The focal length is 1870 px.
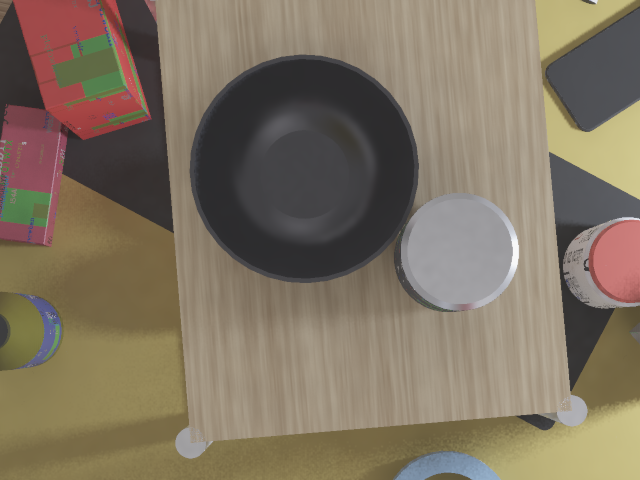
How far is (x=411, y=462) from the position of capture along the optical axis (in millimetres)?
1590

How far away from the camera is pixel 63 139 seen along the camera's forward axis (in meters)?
1.595

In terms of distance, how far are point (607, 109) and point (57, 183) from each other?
1.561ft

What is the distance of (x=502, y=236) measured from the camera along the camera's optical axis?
1.168m

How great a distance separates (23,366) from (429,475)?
1.157ft

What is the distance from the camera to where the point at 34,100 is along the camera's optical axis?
1618 mm

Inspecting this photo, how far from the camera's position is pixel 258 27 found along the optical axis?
50.60 inches

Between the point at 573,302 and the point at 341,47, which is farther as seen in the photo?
the point at 573,302

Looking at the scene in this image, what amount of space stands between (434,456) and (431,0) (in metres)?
0.455

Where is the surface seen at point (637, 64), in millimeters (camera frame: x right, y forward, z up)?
(273, 1612, 151)

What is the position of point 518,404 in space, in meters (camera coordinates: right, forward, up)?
(0.135, 1.273, -0.112)

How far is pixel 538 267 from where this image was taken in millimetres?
1278

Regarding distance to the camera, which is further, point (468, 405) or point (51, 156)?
point (51, 156)

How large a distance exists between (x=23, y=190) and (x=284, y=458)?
318 mm

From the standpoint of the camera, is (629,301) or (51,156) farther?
(51,156)

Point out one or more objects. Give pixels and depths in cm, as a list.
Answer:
- box (30, 174): 157.2 cm
- bowl (304, 168): 127.7 cm

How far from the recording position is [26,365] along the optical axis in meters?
1.510

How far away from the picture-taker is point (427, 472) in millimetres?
1579
